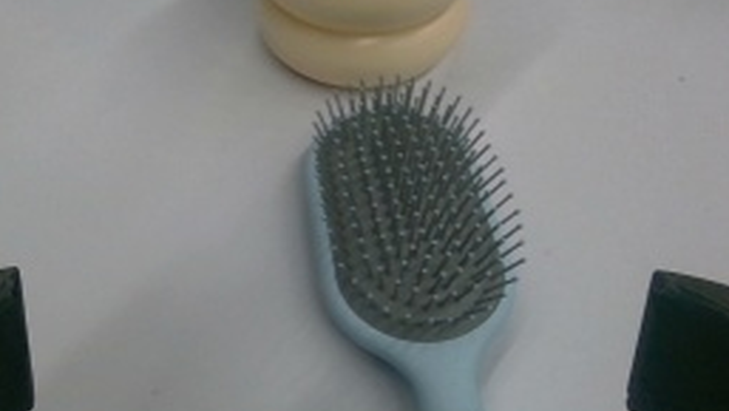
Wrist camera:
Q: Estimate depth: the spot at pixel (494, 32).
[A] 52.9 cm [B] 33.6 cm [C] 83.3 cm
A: B
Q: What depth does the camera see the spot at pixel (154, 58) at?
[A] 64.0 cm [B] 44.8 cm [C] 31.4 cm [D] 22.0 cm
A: C
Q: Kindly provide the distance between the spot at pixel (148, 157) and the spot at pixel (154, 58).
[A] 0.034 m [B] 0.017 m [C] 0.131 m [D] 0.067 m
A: D
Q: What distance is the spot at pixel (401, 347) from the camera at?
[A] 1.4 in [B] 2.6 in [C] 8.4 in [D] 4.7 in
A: C
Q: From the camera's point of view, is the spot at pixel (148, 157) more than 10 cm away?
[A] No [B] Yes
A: B
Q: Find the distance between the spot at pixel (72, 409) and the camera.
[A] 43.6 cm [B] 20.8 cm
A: B
